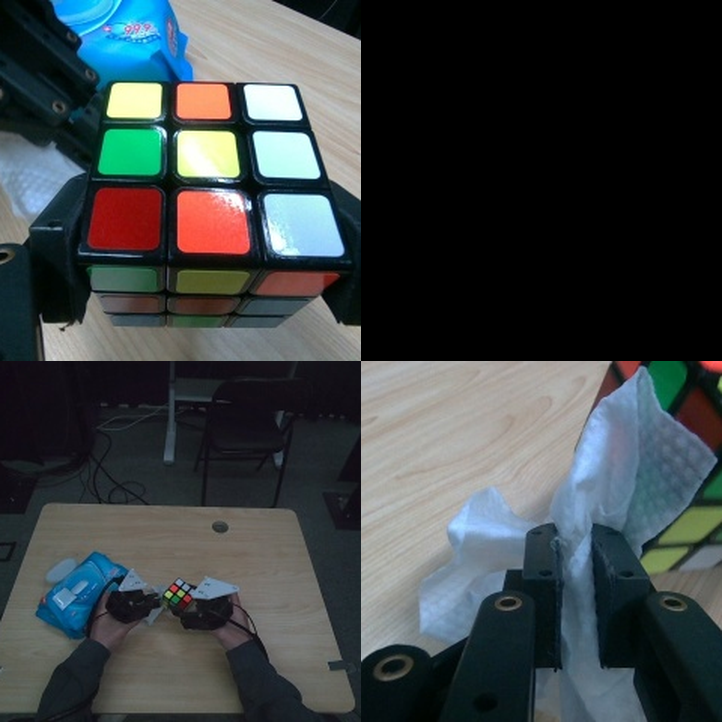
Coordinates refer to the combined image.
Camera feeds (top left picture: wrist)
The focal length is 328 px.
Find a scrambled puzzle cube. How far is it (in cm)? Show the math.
Position in the image: (206, 170)
Edges: (84, 205), (334, 205)
Apparent span = 334 - 84 = 250 px
Actual span: about 5.0 cm
Distance = focal length * actual span / apparent span = 328 * 5.0 / 250 = 6.6 cm
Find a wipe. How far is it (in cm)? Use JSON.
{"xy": [30, 176], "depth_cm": 13.8}
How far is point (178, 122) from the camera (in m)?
0.076
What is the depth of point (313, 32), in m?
0.405
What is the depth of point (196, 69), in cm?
32.8
